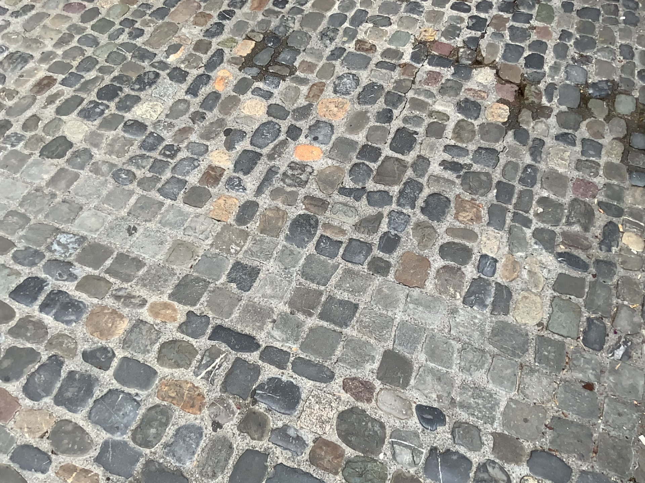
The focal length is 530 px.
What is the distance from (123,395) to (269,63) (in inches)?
55.8

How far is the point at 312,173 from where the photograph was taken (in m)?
1.85

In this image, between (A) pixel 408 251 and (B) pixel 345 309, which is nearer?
(B) pixel 345 309

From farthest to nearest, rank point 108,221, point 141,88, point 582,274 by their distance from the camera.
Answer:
point 141,88
point 108,221
point 582,274

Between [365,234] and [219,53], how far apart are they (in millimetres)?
1077

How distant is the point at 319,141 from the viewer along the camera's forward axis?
1938 millimetres

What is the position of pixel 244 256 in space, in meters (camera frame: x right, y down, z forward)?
(-0.23, 0.05, 1.67)

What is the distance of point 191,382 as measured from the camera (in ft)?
4.67

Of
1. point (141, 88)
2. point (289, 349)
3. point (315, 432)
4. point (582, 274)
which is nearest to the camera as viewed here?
point (315, 432)

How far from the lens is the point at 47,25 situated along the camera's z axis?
234cm

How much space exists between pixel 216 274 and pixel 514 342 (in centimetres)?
89

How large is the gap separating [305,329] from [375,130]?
83 centimetres

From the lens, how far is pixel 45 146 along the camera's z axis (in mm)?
1933

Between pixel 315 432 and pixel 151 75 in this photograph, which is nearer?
pixel 315 432

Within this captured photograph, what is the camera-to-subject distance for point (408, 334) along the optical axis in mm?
1522

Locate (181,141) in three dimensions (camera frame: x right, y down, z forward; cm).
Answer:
(-49, -37, 194)

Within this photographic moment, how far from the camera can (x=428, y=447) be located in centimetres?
134

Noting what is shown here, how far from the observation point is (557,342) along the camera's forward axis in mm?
1507

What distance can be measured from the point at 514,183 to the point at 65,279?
148cm

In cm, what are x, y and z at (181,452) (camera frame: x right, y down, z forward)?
(-34, 52, 132)

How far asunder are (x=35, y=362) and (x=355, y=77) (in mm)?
1511

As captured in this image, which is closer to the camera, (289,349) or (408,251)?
(289,349)

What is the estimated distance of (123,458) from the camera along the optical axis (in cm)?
132
